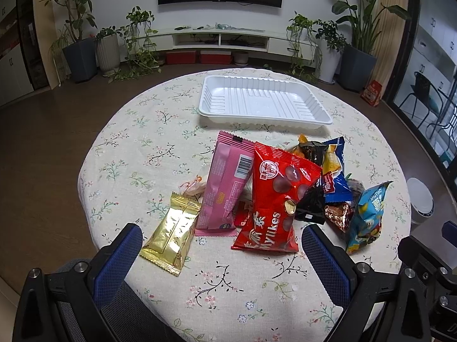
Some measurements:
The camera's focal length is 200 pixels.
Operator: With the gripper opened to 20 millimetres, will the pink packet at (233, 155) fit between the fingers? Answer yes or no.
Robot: no
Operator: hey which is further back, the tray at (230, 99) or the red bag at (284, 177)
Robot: the tray
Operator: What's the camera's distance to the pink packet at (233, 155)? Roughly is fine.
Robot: about 19 centimetres
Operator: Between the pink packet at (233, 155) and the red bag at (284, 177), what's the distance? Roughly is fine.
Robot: about 5 centimetres
